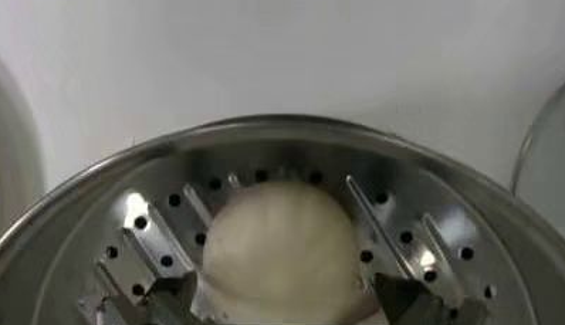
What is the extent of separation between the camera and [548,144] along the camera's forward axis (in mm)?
385

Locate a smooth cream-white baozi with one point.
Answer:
(284, 254)

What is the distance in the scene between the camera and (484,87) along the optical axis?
38.5 centimetres

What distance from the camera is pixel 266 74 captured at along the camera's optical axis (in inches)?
15.06

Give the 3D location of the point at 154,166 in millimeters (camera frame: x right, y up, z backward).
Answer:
(-66, -2, -234)

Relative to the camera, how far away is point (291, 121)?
173mm

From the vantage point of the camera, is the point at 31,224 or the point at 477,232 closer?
the point at 31,224

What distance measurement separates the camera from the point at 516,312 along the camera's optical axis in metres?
0.24

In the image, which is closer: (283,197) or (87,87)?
(283,197)

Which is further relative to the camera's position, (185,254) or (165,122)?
(165,122)

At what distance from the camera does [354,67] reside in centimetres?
38.3

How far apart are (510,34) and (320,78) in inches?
6.15

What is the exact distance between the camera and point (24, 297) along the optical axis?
0.21 m

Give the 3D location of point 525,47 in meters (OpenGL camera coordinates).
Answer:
(0.196, 0.092, -0.382)

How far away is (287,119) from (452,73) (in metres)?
0.26

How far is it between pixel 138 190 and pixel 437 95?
0.26 metres

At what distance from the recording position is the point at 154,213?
0.793 feet

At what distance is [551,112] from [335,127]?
0.954 ft
